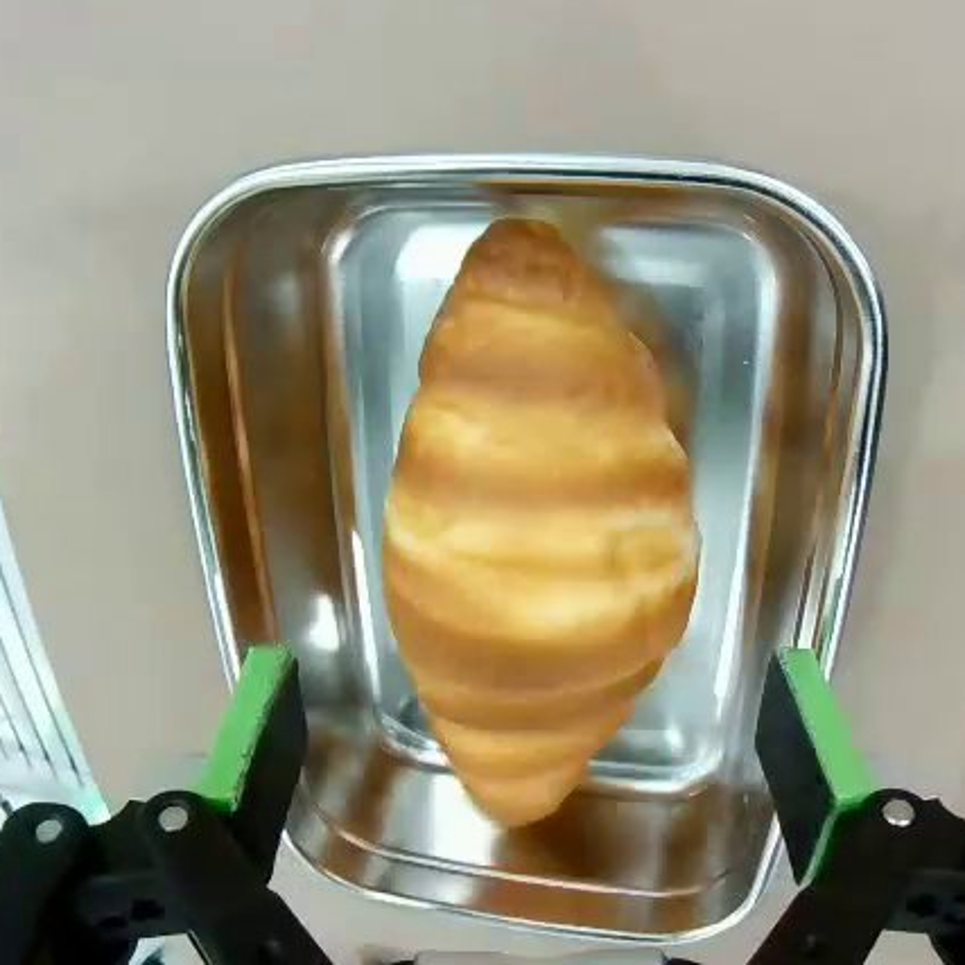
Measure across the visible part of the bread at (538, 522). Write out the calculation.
Physical span ≈ 6.3 cm
Opposite edges: (385, 522), (692, 522)
Apparent span = 692 - 385 = 307 px
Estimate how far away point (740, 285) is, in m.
0.170
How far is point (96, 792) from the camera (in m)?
0.516
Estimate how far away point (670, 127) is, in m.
0.168
